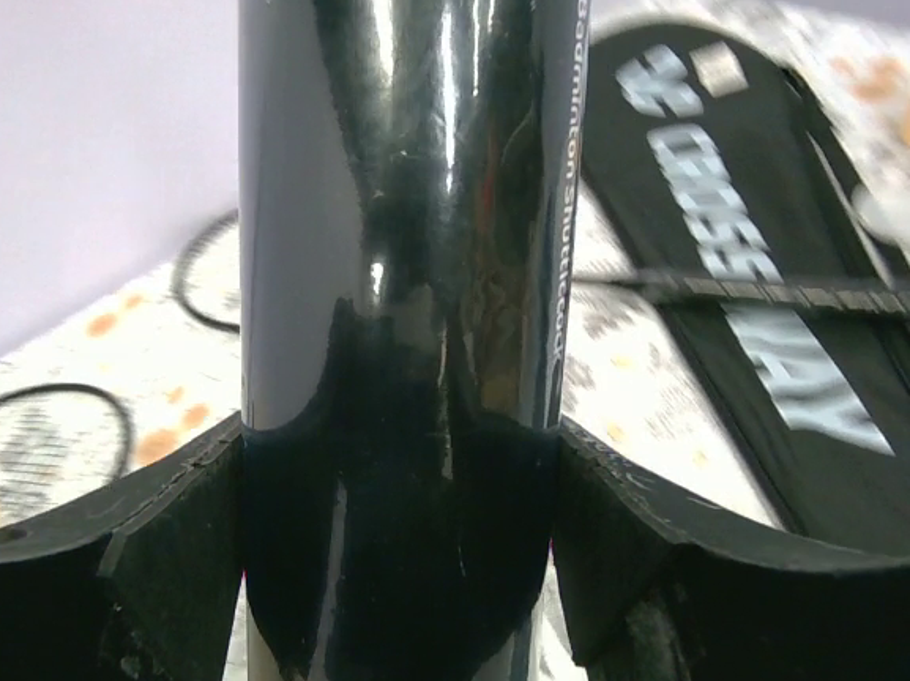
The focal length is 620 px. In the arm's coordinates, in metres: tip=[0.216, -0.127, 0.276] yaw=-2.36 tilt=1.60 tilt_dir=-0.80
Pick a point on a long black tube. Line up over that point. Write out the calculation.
Long black tube: at (413, 89)
Going straight down, the gripper lands at: (399, 426)
Gap right in the image ~ 0.023 m
Gap up in the image ~ 0.004 m
Image right, in the arm's axes = (cos(yaw), sin(yaw)) = (cos(-2.36), sin(-2.36)) = (-0.710, -0.704)
Image up, in the arm's axes = (-sin(yaw), cos(yaw)) = (0.704, -0.710)
Move = gap right * image right + gap up * image up = 0.023 * (-0.710, -0.704) + 0.004 * (0.704, -0.710) = (-0.014, -0.019) m
Goal = tip + move = (0.216, -0.127) + (-0.014, -0.019) = (0.202, -0.146) m
Distance to move = sqrt((-0.014)**2 + (-0.019)**2) = 0.024 m
Lined up before the move (within 0.02 m)? 0.024 >= 0.02, so no
